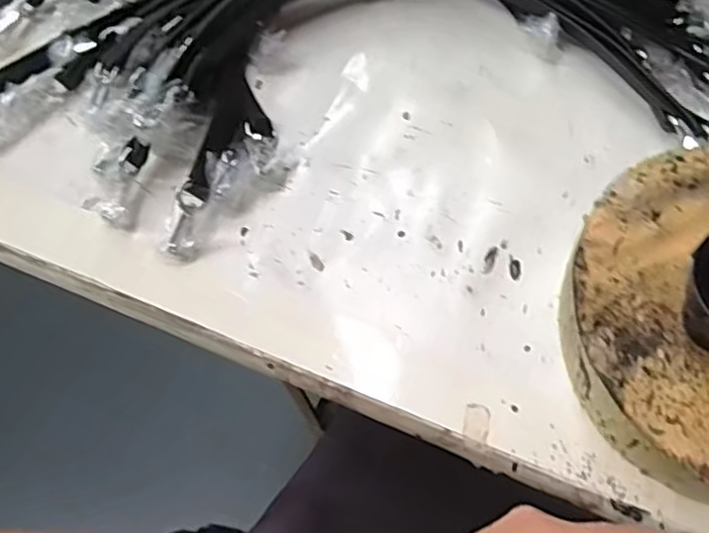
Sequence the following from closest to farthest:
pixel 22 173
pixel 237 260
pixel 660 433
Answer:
pixel 660 433 → pixel 237 260 → pixel 22 173

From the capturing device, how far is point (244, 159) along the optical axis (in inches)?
17.40

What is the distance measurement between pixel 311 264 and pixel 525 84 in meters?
0.204

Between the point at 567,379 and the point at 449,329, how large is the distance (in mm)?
76

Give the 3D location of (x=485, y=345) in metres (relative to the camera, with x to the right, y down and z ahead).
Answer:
(0.079, 0.047, 0.383)

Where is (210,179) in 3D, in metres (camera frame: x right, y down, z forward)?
(-0.089, -0.056, 0.430)

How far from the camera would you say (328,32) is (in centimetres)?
51.1

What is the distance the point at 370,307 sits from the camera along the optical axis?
1.328 feet

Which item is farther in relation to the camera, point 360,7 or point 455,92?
point 360,7

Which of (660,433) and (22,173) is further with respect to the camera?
(22,173)

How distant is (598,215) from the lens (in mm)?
352

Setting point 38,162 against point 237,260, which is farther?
point 38,162

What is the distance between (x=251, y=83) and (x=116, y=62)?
3.56 inches

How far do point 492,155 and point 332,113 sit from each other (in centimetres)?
11.9

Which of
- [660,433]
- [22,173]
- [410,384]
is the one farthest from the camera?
[22,173]

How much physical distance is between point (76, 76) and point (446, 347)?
325 mm

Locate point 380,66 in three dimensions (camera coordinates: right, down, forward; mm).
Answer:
(21, -149, 485)

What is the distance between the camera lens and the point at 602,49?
0.441 m

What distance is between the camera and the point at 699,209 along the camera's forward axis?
0.344 m

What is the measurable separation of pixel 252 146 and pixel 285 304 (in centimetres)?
11.2

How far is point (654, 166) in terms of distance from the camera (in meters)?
0.360

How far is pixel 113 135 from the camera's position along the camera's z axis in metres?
0.470

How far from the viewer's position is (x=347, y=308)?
407 millimetres
